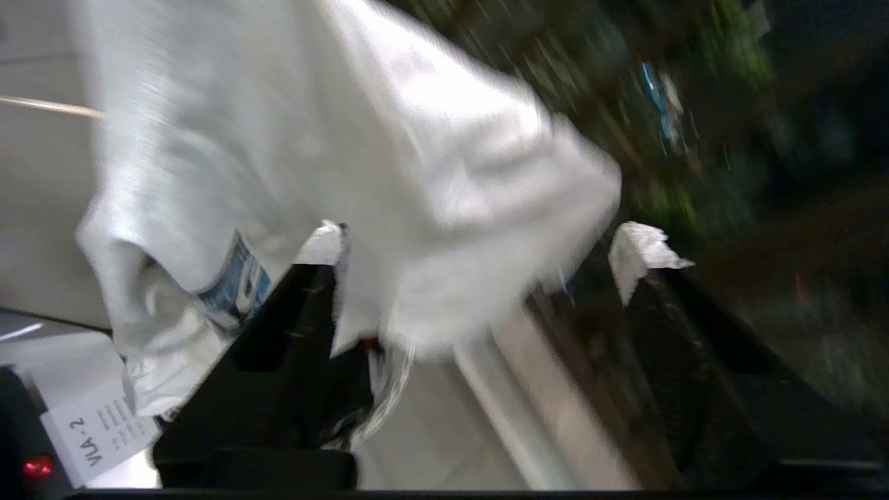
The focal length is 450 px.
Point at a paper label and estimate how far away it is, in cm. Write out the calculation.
Location: (97, 432)
Opposite edges: (84, 395), (118, 463)
Apparent size = sqrt((118 - 84)**2 + (463 - 395)**2) = 76 px
True size ~ 9.6 cm
Distance = focal length * true size / apparent size = 450 * 9.6 / 76 = 56.8 cm
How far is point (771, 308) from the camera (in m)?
0.571
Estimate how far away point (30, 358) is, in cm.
55.0
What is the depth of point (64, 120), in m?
0.929
